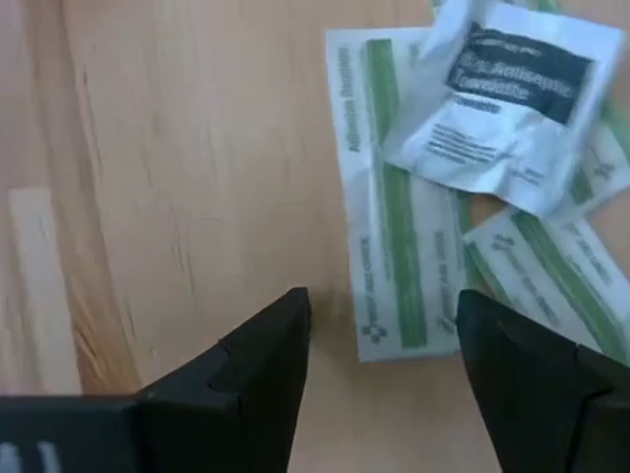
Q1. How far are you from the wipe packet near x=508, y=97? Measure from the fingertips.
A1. 69mm

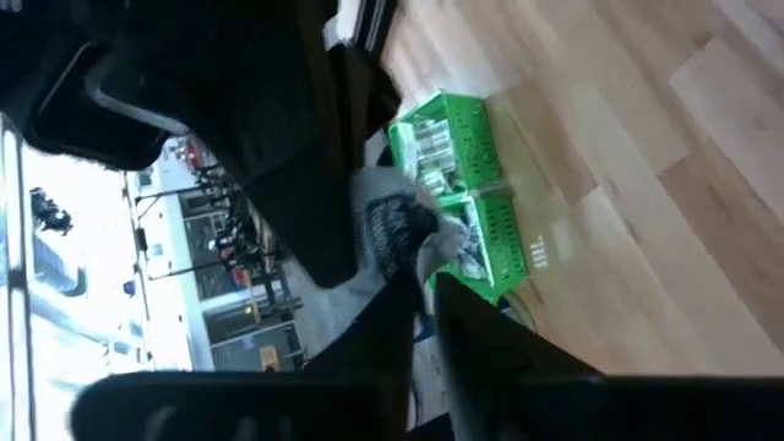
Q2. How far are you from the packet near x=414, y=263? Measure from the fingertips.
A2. 10mm

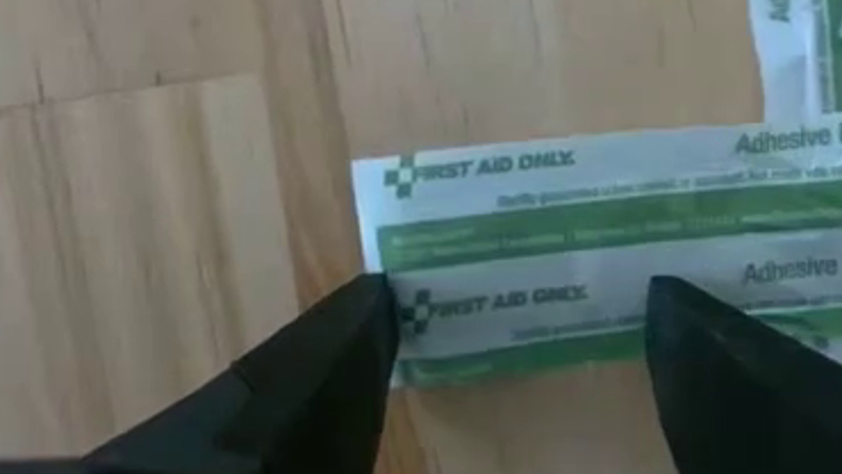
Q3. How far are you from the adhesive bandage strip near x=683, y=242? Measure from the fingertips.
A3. 27mm

